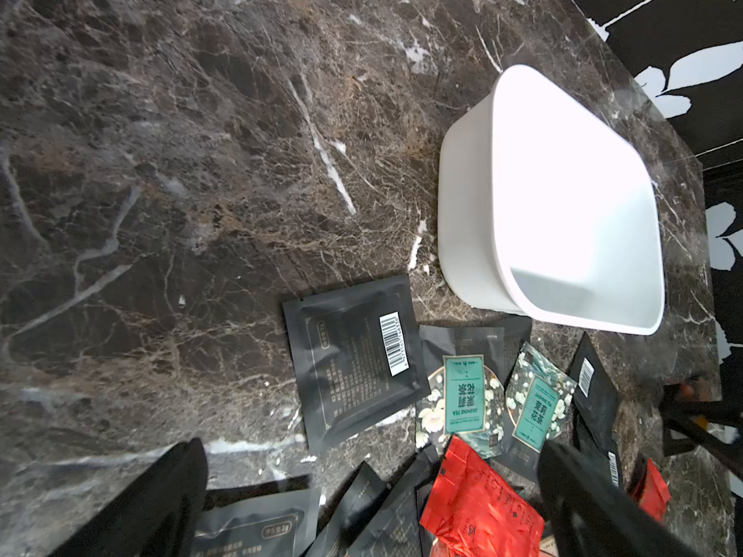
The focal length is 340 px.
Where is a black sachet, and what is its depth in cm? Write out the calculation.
Location: (355, 356)
Edge pixels: (342, 288), (371, 425)
Size in pixels = √((371 − 342)² + (425 − 288)²) = 140 px
Physical size ≈ 7.9 cm
Depth = focal length × physical size / size in pixels = 340 × 7.9 / 140 = 19.2 cm
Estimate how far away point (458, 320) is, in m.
0.258
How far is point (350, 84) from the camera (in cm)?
22.8
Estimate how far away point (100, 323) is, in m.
0.142
